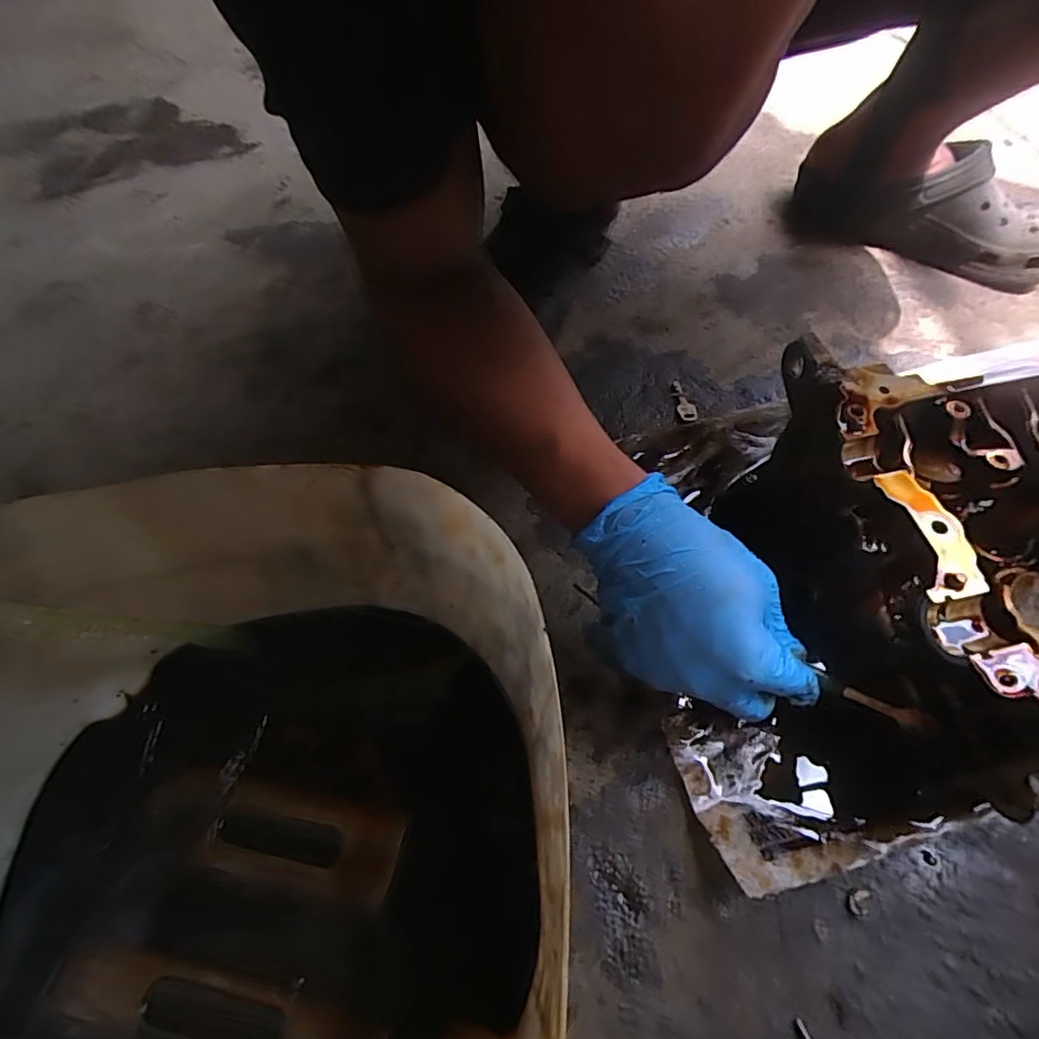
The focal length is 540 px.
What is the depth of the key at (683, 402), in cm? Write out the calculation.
Edge pixels: (676, 380), (685, 423)
True span: about 3.9 cm
Span in the image = sqrt((685 - 676)^2 + (423 - 380)^2) = 44 px
Distance from the camera = focal length * true span / span in the image = 540 * 3.9 / 44 = 47.9 cm
